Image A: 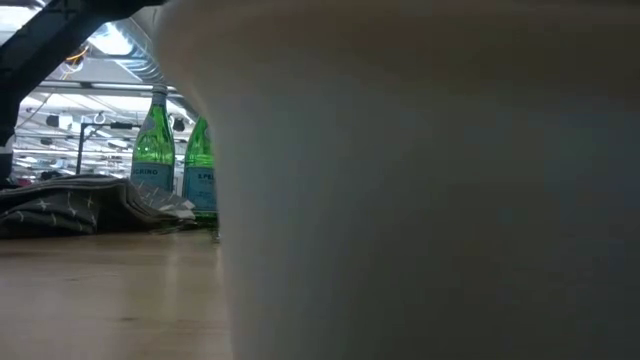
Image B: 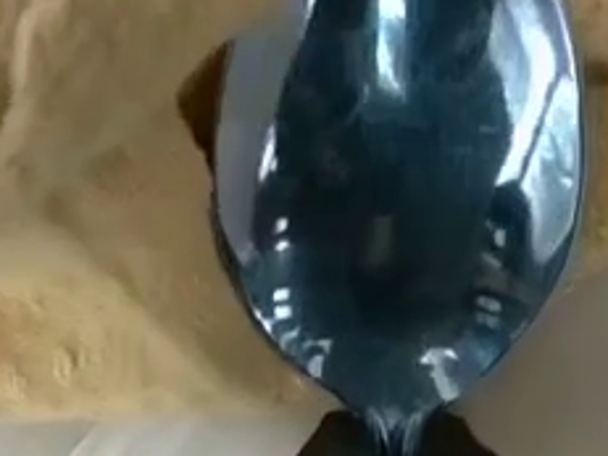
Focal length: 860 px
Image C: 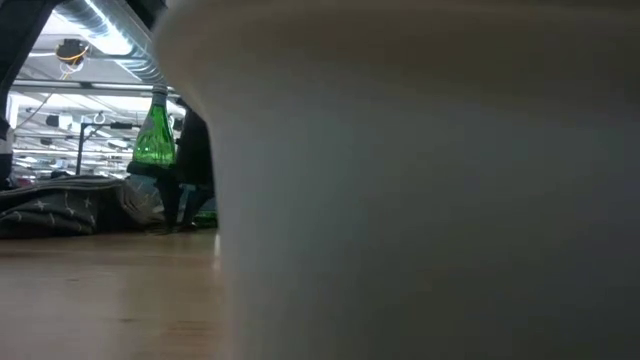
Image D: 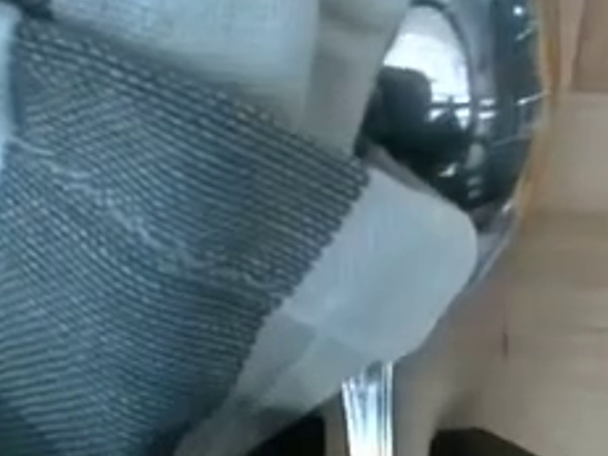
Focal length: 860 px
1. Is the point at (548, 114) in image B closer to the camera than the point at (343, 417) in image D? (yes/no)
yes
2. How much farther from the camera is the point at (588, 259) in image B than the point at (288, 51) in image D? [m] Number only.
0.023
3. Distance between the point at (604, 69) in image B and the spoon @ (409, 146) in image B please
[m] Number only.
0.022
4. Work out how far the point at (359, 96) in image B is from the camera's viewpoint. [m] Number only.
0.084
